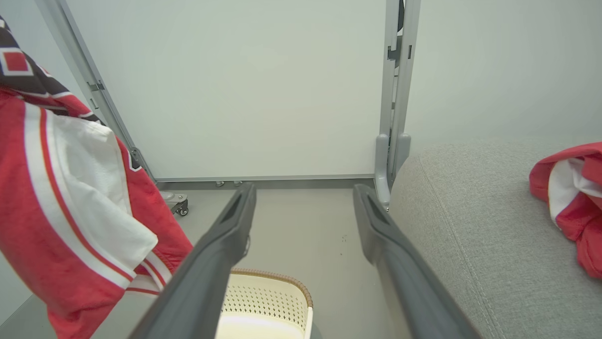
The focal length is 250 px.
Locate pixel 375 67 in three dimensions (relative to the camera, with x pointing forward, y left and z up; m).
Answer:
(0.730, -0.220, 0.302)

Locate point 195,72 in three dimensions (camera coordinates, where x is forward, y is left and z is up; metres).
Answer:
(0.800, 0.349, 0.323)

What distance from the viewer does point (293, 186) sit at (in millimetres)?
1047

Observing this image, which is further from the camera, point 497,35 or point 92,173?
point 497,35

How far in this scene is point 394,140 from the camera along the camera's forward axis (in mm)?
836

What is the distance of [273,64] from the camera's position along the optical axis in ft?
2.490

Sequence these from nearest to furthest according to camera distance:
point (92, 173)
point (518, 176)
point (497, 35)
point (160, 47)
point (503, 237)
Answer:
1. point (92, 173)
2. point (503, 237)
3. point (518, 176)
4. point (497, 35)
5. point (160, 47)

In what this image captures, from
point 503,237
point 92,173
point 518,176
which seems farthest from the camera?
point 518,176

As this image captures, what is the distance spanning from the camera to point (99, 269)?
186mm

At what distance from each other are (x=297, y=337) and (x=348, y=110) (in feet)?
2.130

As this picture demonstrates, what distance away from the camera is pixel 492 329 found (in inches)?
9.68

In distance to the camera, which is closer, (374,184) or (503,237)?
(503,237)

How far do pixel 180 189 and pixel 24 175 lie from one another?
1047 millimetres

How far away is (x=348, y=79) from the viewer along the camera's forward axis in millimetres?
756

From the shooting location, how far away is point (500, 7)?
0.608 m

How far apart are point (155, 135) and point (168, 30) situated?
0.405 meters

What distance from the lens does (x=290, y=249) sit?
2.519 ft

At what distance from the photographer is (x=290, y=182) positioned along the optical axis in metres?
1.070

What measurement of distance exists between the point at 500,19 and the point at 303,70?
53.0 centimetres

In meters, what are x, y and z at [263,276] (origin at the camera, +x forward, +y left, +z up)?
(0.527, 0.081, -0.231)

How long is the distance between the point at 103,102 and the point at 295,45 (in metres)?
0.736

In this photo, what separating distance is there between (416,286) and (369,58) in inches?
30.09
